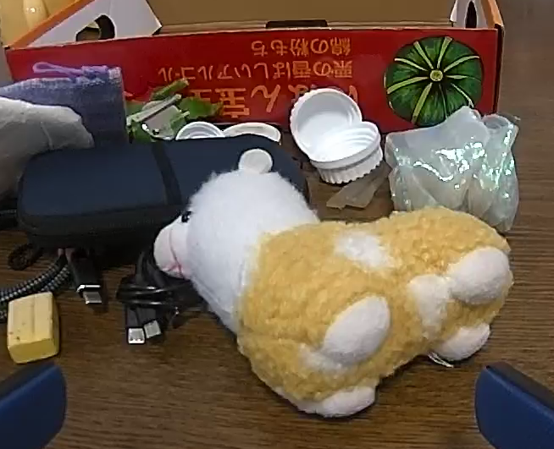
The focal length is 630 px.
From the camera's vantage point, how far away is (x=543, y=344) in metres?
0.235

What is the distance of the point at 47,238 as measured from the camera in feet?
0.887

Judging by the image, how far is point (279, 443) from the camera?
0.213m

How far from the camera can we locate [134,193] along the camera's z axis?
283 millimetres

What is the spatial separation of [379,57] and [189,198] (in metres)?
0.147

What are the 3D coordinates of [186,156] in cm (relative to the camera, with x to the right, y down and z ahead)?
(-4.5, -3.3, 30.8)

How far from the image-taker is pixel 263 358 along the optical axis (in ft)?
0.671

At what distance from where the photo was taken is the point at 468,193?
0.258 metres

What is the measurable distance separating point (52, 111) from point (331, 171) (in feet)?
0.486

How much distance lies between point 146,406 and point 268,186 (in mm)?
99

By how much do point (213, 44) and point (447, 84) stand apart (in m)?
0.142

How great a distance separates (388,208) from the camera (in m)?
0.322

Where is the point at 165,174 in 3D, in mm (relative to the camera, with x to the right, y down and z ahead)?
(-53, -24, 294)

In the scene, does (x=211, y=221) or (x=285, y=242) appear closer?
(x=285, y=242)

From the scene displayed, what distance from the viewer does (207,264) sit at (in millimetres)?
233

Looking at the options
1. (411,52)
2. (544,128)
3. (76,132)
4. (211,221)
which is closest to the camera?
(211,221)

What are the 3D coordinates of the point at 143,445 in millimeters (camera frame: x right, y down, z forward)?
(-49, 81, 217)

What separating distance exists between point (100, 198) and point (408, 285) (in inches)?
5.81

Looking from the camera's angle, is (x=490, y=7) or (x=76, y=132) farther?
(x=490, y=7)

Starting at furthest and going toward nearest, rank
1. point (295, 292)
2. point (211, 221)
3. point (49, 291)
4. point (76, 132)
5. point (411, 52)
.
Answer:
1. point (411, 52)
2. point (76, 132)
3. point (49, 291)
4. point (211, 221)
5. point (295, 292)

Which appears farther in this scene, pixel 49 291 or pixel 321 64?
pixel 321 64

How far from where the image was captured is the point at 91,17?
501mm

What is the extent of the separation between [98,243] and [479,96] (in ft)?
0.759
